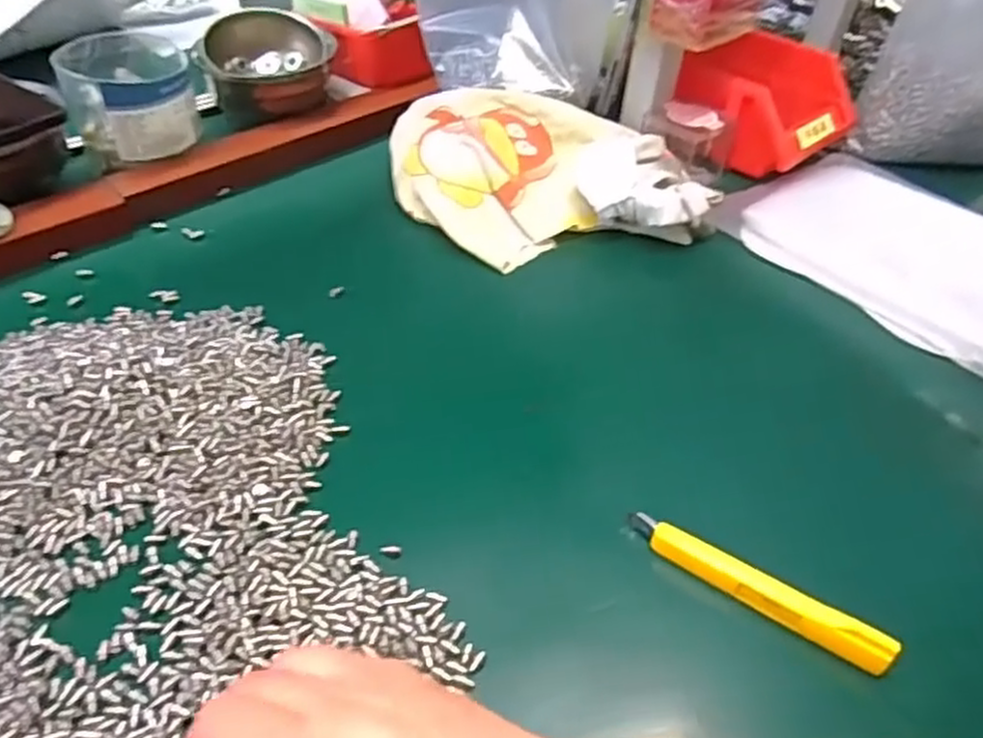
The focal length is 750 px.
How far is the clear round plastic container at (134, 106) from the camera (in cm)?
61.9
